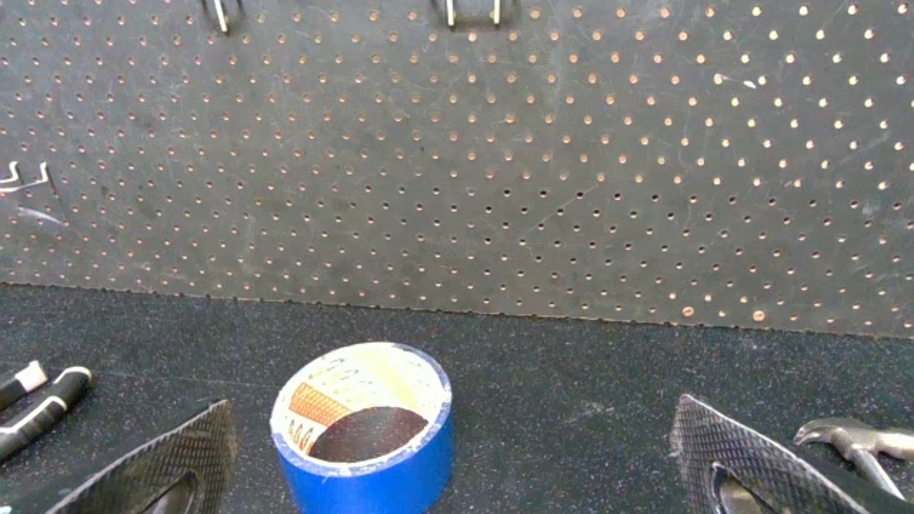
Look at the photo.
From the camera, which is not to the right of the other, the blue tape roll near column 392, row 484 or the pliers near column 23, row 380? The pliers
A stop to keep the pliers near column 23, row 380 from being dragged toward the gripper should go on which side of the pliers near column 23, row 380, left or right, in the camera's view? Right
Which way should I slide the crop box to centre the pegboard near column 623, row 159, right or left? Right
